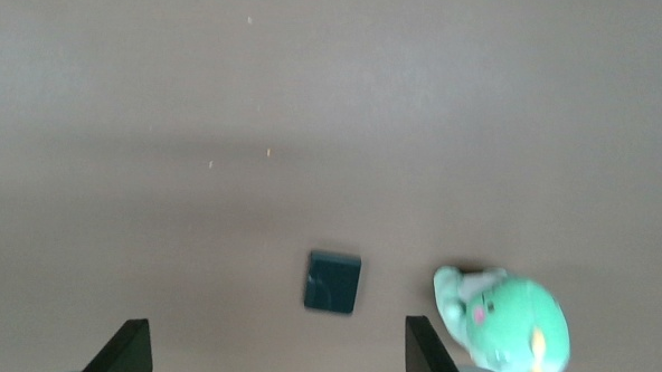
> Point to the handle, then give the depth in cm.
There isn't a handle in this view.
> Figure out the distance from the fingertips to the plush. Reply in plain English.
About 36.9 centimeters straight-line.
